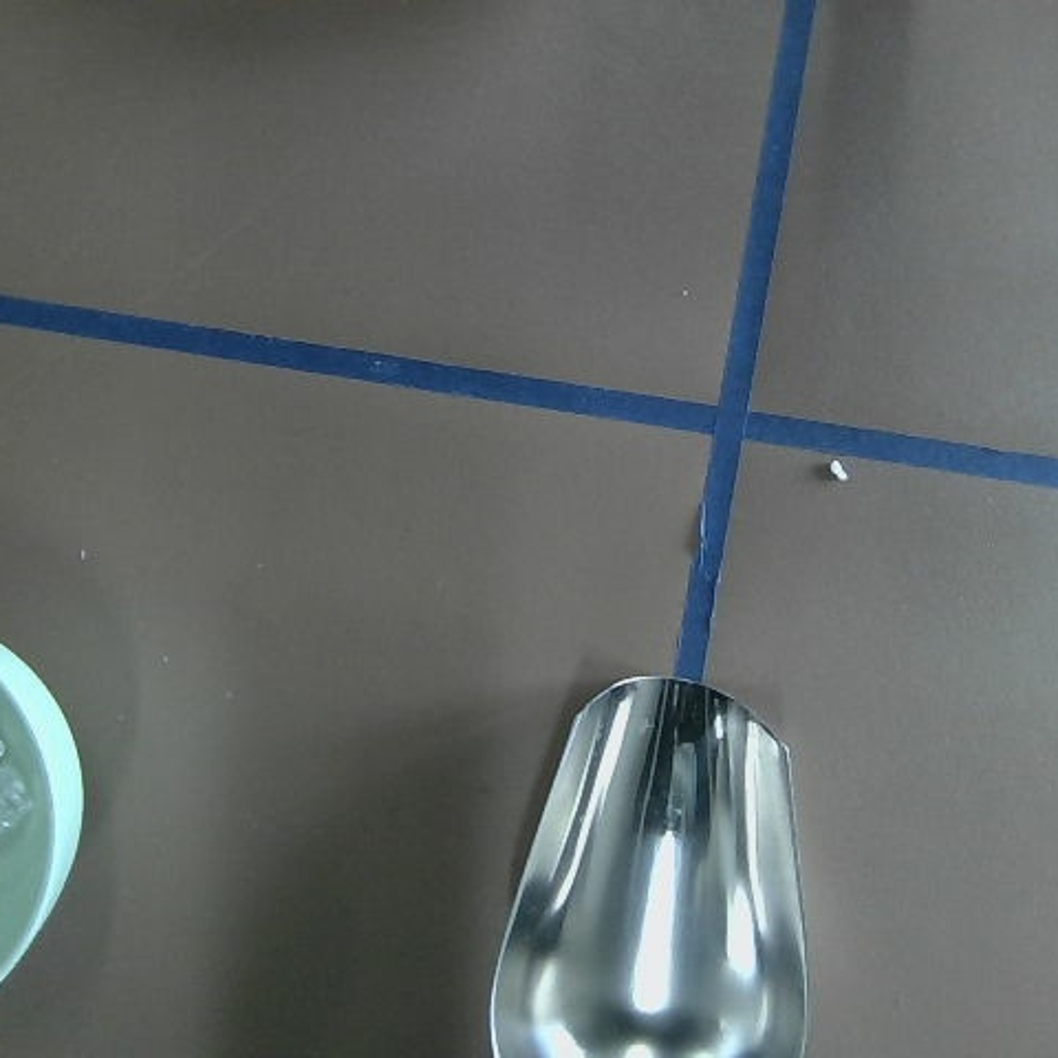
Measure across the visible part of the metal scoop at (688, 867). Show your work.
Actual size ~ 8.9 cm
Opposite edges: (525, 867), (796, 867)
Apparent size = 796 - 525 = 271 px
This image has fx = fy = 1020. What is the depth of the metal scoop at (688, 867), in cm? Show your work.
Depth = focal length * actual size / apparent size = 1020 * 8.9 / 271 = 33.5 cm
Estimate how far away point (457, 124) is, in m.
0.353
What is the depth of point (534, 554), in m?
0.353
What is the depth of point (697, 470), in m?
0.350
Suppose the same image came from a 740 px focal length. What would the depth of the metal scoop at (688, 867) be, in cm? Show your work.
Depth = focal length * actual size / apparent size = 740 * 8.9 / 271 = 24.3 cm
